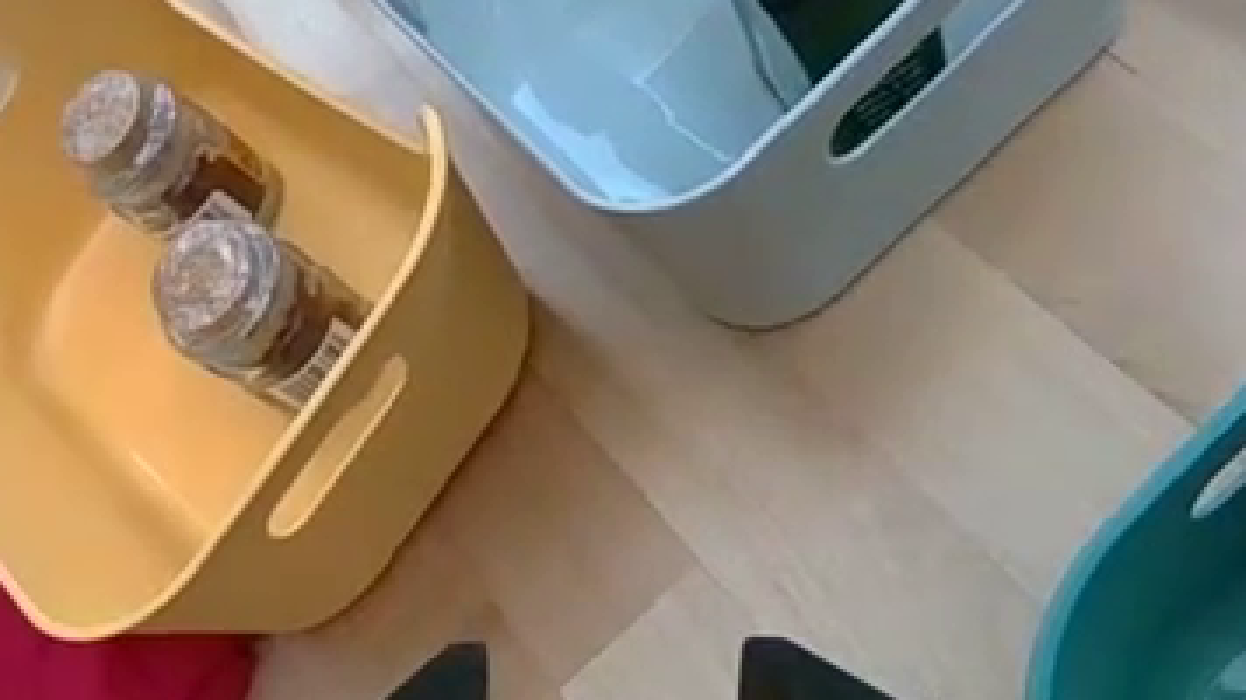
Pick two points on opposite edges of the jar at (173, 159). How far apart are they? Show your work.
Real size ≈ 3.9 cm
Endpoints: (129, 218), (209, 112)
Size in pixels = √((209 - 129)² + (218 - 112)²) = 133 px
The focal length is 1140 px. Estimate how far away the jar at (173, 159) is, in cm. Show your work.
Distance = focal length × real size / size in pixels = 1140 × 3.9 / 133 = 33.4 cm
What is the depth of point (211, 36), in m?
0.331
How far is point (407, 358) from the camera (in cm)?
25.0
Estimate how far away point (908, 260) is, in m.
0.269
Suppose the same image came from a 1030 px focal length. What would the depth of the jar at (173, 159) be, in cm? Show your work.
Distance = focal length × real size / size in pixels = 1030 × 3.9 / 133 = 30.2 cm
